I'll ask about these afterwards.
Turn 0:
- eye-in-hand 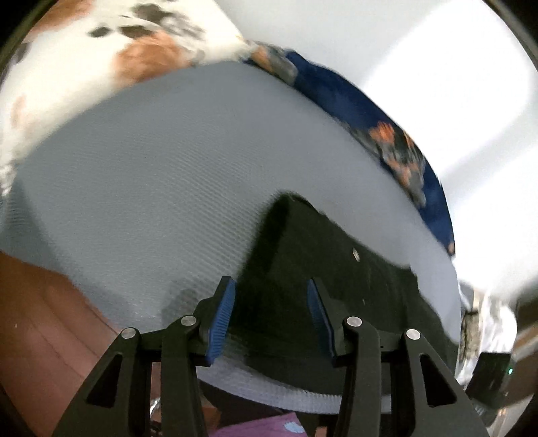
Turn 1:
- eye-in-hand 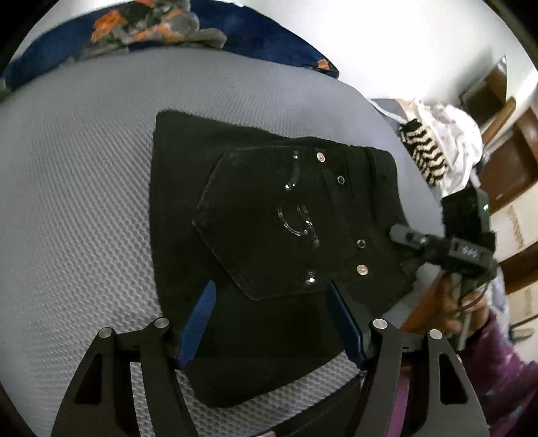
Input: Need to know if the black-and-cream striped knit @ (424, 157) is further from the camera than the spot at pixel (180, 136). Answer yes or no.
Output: Yes
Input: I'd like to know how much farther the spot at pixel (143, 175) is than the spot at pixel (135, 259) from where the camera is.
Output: About 2.9 cm
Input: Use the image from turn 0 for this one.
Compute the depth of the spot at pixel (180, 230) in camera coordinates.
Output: About 16.7 cm
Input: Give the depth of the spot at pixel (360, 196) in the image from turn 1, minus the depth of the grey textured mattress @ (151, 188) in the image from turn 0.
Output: 4.6 cm
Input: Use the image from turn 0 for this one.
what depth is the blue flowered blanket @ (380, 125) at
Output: About 44.8 cm
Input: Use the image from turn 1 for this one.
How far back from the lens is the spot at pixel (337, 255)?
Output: About 17.6 cm
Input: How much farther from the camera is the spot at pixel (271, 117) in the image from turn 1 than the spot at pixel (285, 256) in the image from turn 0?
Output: 7.1 cm
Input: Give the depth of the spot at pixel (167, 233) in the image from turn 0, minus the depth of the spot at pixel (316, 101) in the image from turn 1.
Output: -18.6 cm
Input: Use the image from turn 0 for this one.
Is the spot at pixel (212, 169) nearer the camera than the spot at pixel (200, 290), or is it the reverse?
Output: The spot at pixel (200, 290)
